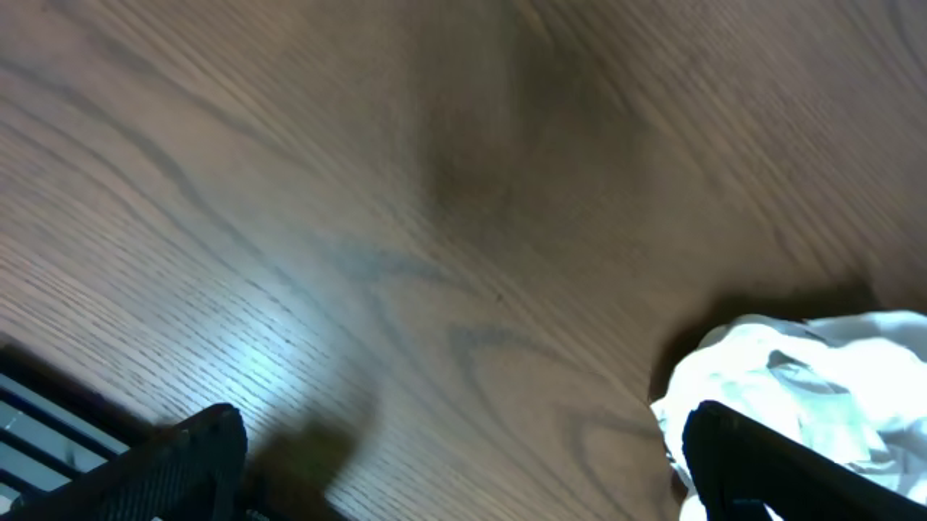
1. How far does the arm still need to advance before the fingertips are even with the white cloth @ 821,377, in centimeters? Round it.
Approx. 20 centimeters.
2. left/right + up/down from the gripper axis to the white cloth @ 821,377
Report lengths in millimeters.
It's 266 millimeters right and 158 millimeters down.
